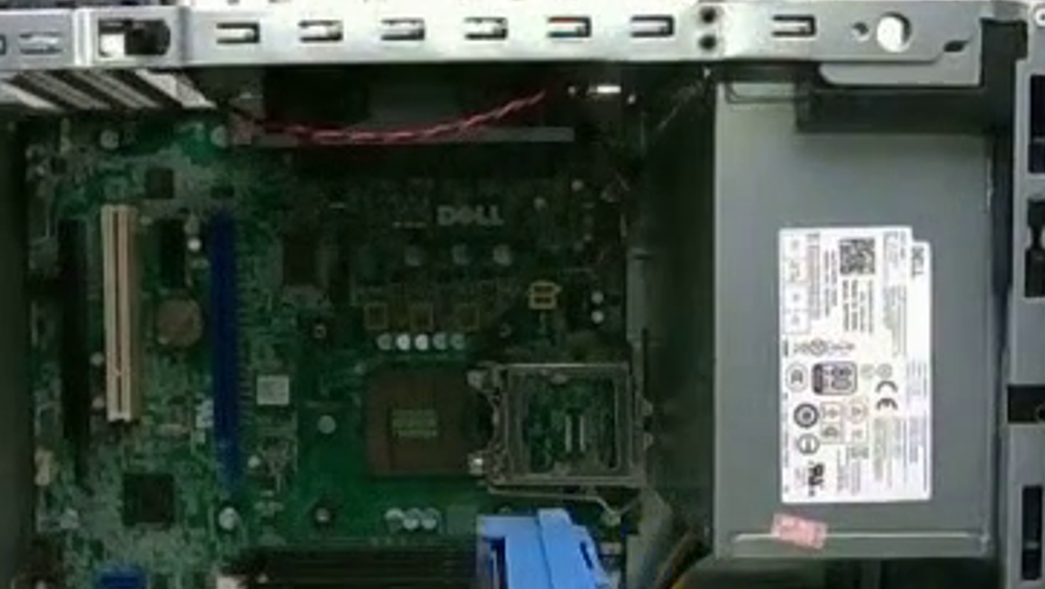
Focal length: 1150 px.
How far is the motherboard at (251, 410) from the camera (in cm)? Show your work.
Real size: about 24.5 cm
Edge pixels: (36, 420), (639, 393)
Size in the image = sqrt((639 - 36)^2 + (420 - 393)^2) = 604 px
Distance from the camera = focal length * real size / size in the image = 1150 * 24.5 / 604 = 46.6 cm
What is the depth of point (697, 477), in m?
0.35
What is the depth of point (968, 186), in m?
0.32
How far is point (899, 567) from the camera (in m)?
0.46
